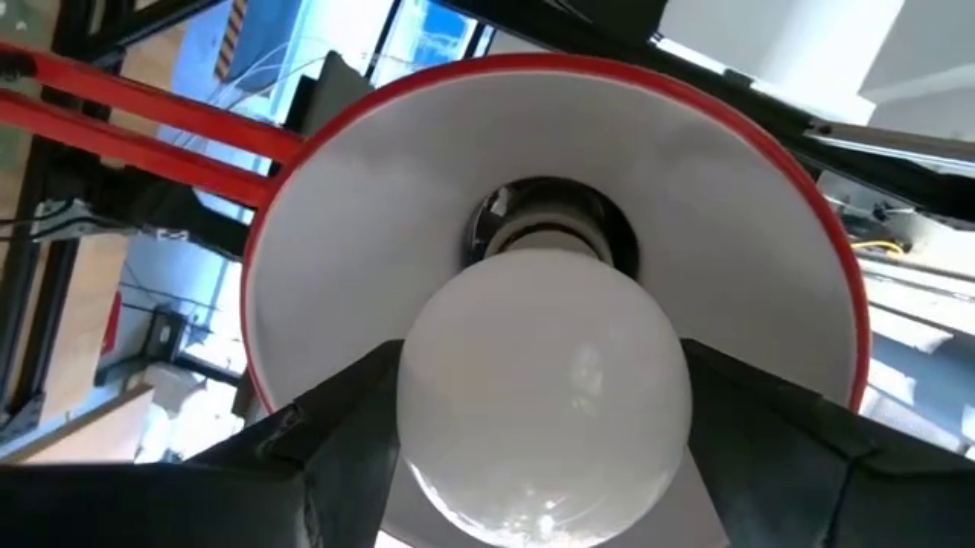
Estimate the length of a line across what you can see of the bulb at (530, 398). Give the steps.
Actual size ~ 5.3 cm
Endpoints: (398, 398), (689, 398)
Size in the image = 689 - 398 = 291 px
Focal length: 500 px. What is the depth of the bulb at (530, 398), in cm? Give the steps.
Distance = focal length * actual size / size in the image = 500 * 5.3 / 291 = 9.1 cm
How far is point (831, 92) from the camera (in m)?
2.96
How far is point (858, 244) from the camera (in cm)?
240.4
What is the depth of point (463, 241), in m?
0.15
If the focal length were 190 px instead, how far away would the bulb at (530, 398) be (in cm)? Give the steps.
Distance = focal length * actual size / size in the image = 190 * 5.3 / 291 = 3.5 cm
